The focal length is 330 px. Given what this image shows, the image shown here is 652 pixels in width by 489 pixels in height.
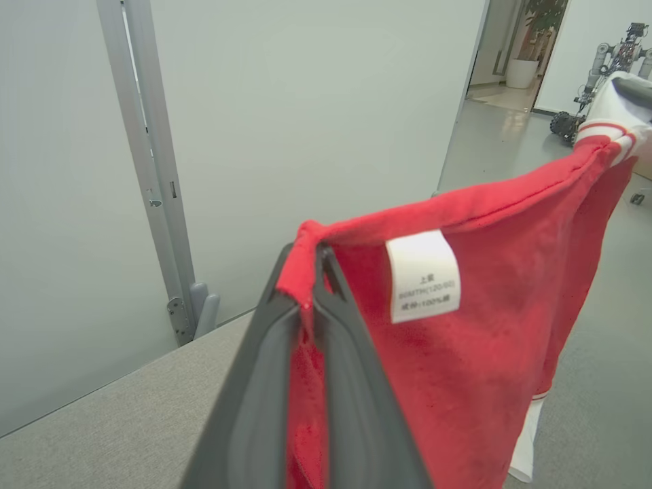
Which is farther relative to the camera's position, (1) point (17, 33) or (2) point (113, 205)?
(2) point (113, 205)

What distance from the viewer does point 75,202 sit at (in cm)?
51.2

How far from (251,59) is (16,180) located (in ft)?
1.470

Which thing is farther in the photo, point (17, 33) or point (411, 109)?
point (411, 109)

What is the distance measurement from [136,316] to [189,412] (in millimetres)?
404

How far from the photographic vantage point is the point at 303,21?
644mm

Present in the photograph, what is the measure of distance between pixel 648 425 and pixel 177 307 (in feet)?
2.769

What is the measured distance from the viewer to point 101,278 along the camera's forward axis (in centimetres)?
60.2

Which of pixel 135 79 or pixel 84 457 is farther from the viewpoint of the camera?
pixel 135 79

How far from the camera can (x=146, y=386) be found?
1.331 ft

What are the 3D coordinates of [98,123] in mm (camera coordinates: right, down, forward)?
(-360, -193, 483)

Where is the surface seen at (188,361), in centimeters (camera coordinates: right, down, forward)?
(-19.0, 16.3, 44.6)

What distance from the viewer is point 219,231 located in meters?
0.748

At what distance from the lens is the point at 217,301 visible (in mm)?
821

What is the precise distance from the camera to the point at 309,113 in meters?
0.762

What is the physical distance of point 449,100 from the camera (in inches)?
43.56

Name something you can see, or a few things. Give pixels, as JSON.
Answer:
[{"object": "white care label", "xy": [423, 275]}]

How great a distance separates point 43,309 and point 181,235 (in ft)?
0.926
